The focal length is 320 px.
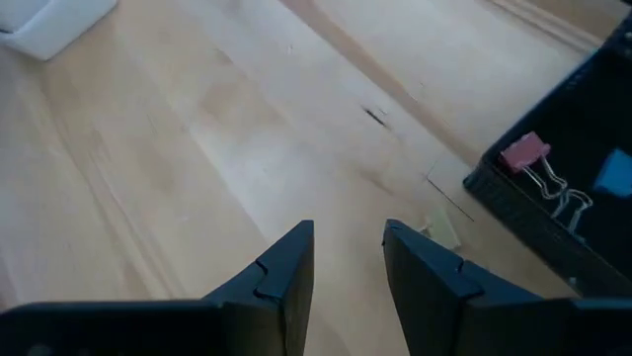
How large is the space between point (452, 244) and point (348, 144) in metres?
0.061

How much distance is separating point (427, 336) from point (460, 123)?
0.093 metres

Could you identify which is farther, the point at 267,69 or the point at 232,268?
the point at 267,69

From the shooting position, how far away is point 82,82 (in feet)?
0.670

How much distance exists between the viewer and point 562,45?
0.437 feet

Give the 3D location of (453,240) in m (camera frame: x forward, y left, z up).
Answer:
(0.126, -0.051, -0.024)

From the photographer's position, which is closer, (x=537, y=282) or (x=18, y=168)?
(x=537, y=282)

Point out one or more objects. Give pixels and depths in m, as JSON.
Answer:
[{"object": "blue block", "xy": [614, 176], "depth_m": 0.115}, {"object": "pink binder clip", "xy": [526, 153], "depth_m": 0.121}, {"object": "organizer", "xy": [567, 203], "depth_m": 0.117}]

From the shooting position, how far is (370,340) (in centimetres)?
12.4

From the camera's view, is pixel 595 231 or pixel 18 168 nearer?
pixel 595 231

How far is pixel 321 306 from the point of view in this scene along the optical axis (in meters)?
0.132

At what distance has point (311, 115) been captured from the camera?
0.156 m

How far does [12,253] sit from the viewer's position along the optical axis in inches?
7.21

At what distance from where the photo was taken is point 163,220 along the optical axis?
0.533 ft

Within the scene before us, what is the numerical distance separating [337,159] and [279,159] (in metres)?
0.028

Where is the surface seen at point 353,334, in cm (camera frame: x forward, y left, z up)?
(12.7, -1.2, -6.1)

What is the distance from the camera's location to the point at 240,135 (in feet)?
0.535

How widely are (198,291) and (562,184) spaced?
0.157m
